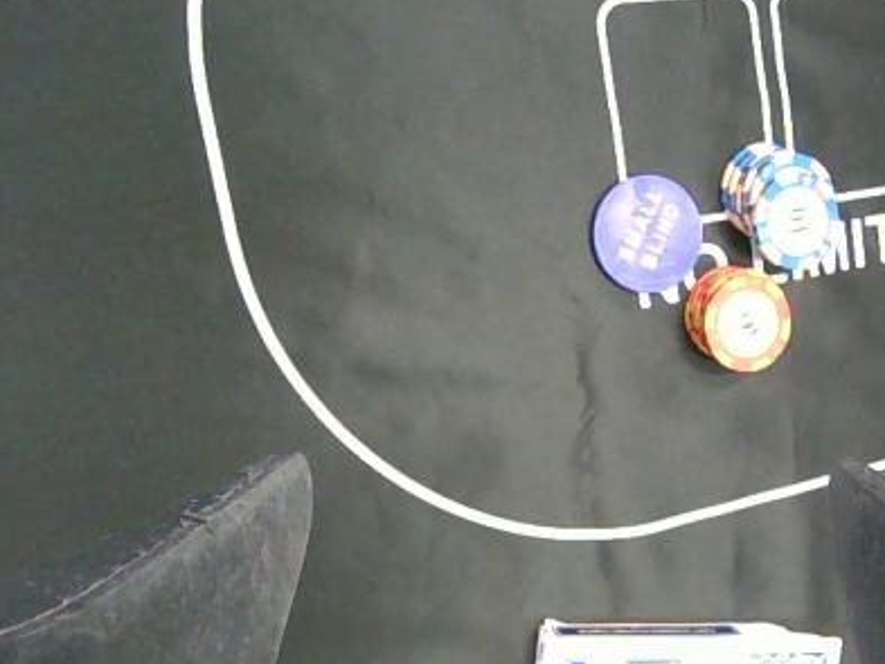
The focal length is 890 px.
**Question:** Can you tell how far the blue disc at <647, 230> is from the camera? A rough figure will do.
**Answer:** 361 millimetres

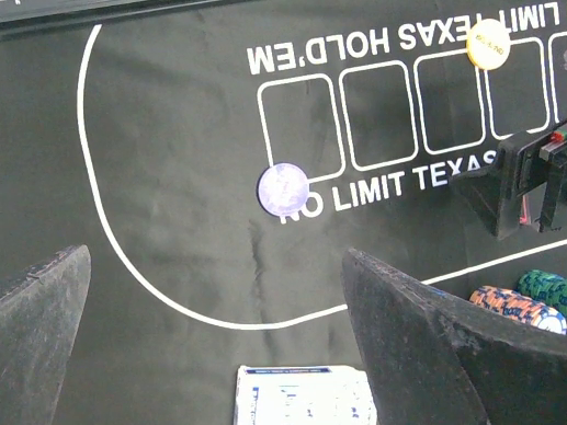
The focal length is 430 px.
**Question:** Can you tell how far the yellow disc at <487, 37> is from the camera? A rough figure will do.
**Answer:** 416 millimetres

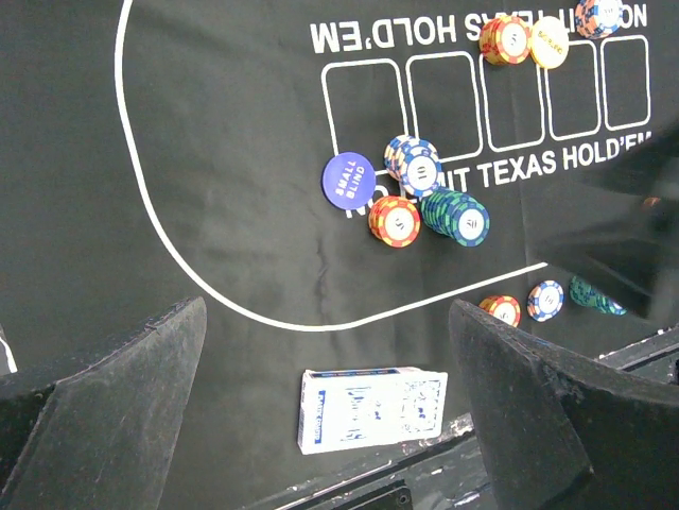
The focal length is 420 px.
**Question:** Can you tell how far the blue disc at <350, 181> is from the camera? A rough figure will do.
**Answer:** 349 millimetres

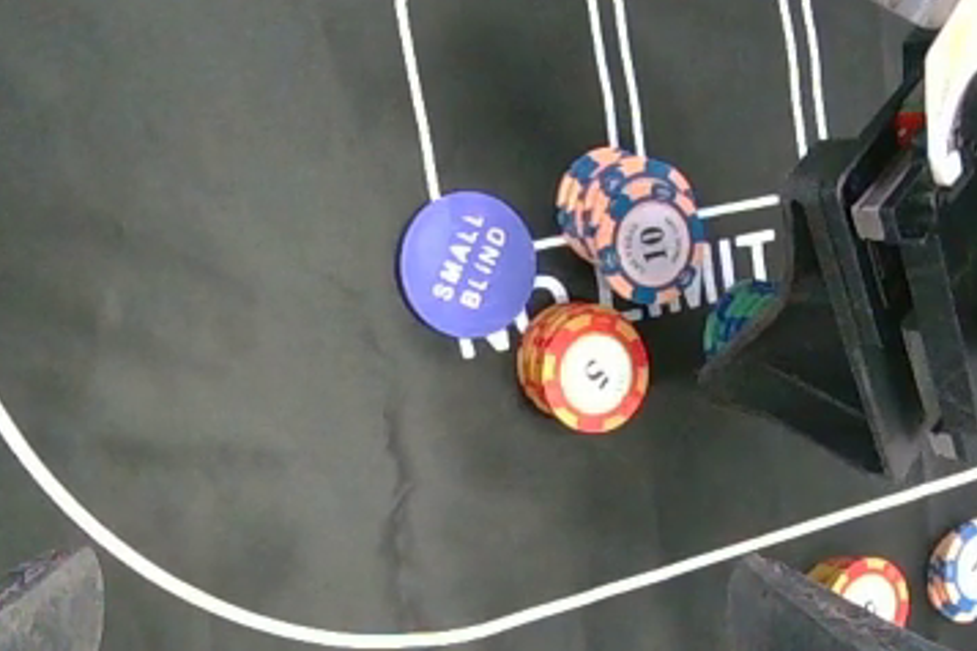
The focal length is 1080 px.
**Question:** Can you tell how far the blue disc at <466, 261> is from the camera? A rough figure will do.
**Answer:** 352 millimetres

